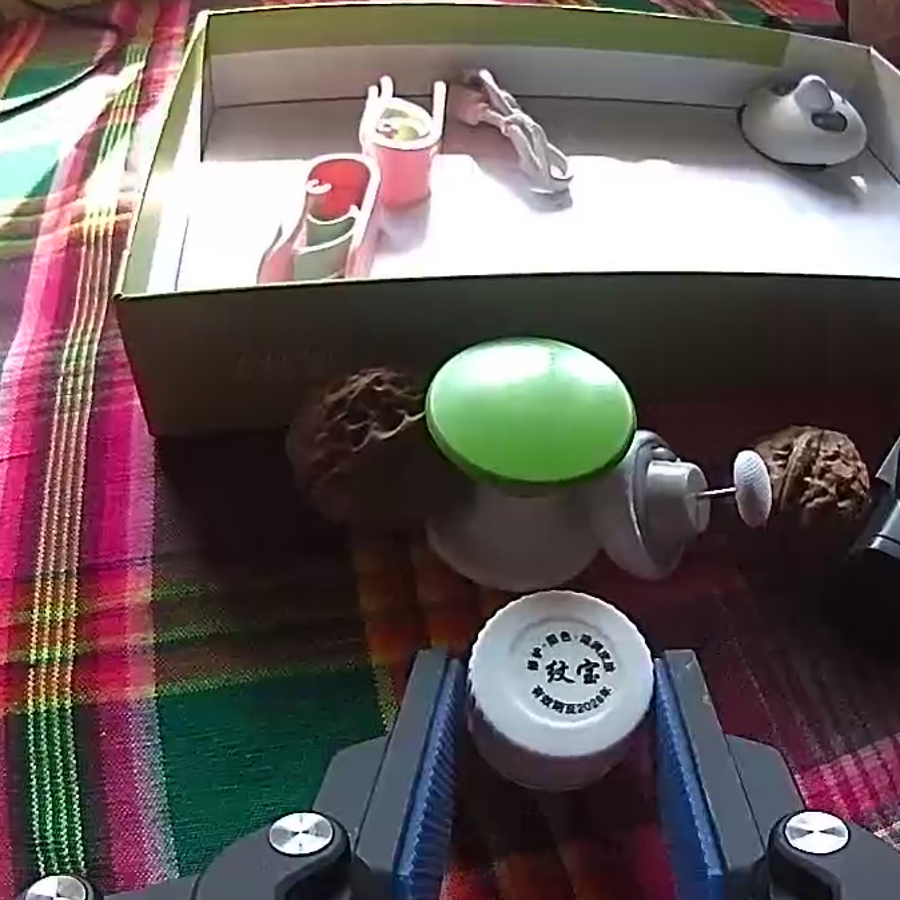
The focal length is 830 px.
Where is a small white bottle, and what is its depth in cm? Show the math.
Position in the image: (560, 685)
Opposite edges: (559, 590), (564, 791)
Span in pixels = √((564 - 559)² + (791 - 590)²) = 201 px
Physical span ≈ 2.9 cm
Distance from the camera = focal length × physical span / span in pixels = 830 × 2.9 / 201 = 12.0 cm
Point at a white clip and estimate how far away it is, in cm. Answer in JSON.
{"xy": [526, 128], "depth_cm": 22.6}
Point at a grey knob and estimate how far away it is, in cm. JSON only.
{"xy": [807, 118], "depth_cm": 25.2}
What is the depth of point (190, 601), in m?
0.132
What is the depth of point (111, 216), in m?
0.197
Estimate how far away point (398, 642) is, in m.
0.134
